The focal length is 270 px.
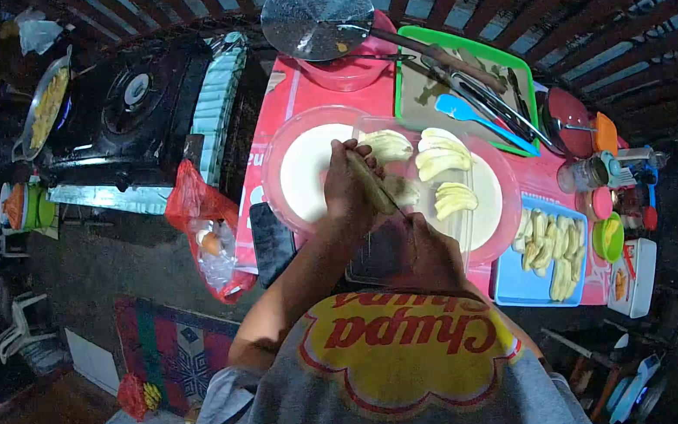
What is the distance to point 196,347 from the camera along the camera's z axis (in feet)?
4.018

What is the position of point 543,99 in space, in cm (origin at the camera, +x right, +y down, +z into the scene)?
(51.3, -30.4, 48.5)

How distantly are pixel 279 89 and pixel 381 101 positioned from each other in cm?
22.1

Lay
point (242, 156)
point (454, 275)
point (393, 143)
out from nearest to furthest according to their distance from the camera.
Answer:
point (454, 275), point (393, 143), point (242, 156)

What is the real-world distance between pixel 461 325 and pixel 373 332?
84 millimetres

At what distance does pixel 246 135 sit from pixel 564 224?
2.915 feet

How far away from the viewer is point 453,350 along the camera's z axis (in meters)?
0.187

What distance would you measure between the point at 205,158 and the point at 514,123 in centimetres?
70.3

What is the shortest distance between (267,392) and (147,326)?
169.5 centimetres

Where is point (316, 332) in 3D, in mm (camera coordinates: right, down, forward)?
(-20, 106, 219)

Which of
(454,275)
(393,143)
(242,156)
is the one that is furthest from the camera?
(242,156)

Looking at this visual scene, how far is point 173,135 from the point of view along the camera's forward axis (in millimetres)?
472

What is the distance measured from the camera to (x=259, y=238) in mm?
498

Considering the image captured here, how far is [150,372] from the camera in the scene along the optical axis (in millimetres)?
1268

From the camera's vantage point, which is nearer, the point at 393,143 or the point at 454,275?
the point at 454,275

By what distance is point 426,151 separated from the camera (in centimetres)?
42.1

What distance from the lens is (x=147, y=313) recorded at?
4.124ft

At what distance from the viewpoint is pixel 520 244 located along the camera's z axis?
0.474 m

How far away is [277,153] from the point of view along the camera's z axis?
0.461 m

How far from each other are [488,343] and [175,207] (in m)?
0.619

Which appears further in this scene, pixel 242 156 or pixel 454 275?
pixel 242 156

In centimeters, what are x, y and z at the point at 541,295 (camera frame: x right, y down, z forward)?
(48.8, 18.7, 48.1)
